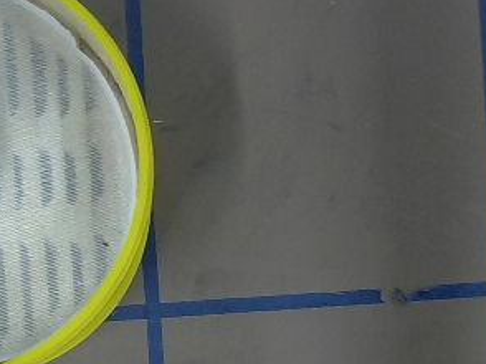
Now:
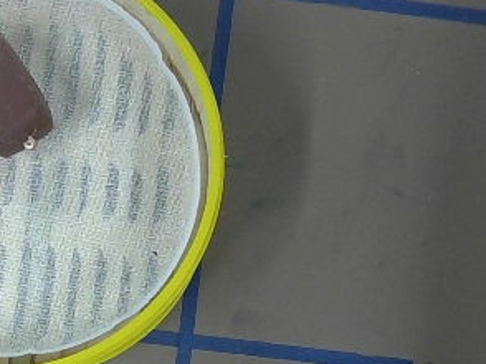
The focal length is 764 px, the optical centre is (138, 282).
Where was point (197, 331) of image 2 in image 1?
[163, 300]
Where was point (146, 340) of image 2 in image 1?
[112, 317]
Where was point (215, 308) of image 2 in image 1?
[176, 274]
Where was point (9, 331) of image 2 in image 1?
out of view
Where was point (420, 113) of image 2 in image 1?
[344, 43]
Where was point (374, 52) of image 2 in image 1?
out of view
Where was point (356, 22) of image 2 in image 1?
out of view
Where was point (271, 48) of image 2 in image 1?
[185, 5]
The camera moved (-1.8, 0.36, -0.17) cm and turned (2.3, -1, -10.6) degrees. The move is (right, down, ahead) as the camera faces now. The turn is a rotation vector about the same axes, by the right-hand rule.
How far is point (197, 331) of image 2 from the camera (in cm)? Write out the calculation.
In image 1: (163, 300)
Lens distortion: small
Corrected for the turn = (163, 300) rotated by (-2.3, 1, 10.6) degrees = (170, 336)
Disparity in x = 170 - 197 = -27 px
Pixels from centre = 170 - 138 = 32 px
Depth = (focal length × move right - pixels from centre × move ahead) / disparity = (764 × (-1.8) - 32 × (-0.17)) / (-27) = (-1375.2 - (-5.44)) / (-27) = -1369.76 / (-27) = 50.7 cm
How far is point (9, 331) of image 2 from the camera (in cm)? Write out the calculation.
In image 1: out of view, so can't triangulate
Depth by eye ≈ 41.3 cm
